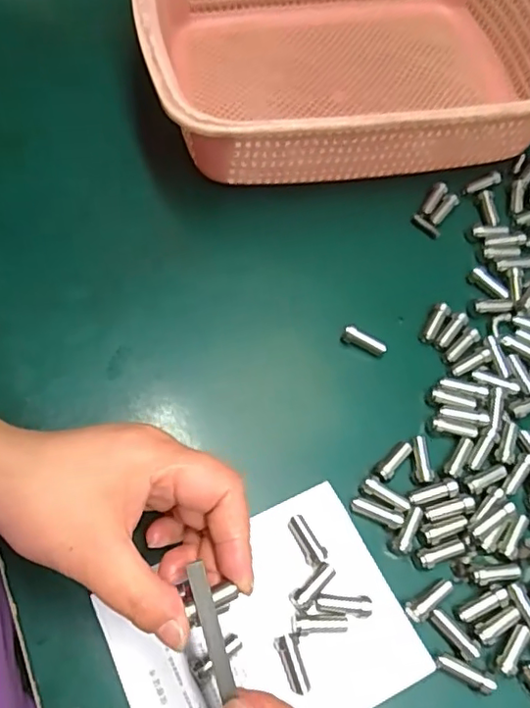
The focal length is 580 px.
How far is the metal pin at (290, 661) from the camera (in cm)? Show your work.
Opposite edges: (283, 635), (304, 693)
Actual size: about 3.0 cm
Size in pixels = sqrt((304 - 283)^2 + (693 - 635)^2) = 62 px
Depth = focal length * actual size / size in pixels = 580 * 3.0 / 62 = 28.1 cm
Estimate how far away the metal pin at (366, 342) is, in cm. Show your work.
Opposite edges: (342, 331), (385, 354)
Actual size: about 3.0 cm
Size in pixels = sqrt((385 - 342)^2 + (354 - 331)^2) = 49 px
Depth = focal length * actual size / size in pixels = 580 * 3.0 / 49 = 35.5 cm
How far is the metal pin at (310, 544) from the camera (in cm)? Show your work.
Opposite edges: (290, 518), (324, 566)
Actual size: about 3.0 cm
Size in pixels = sqrt((324 - 290)^2 + (566 - 518)^2) = 59 px
Depth = focal length * actual size / size in pixels = 580 * 3.0 / 59 = 29.5 cm
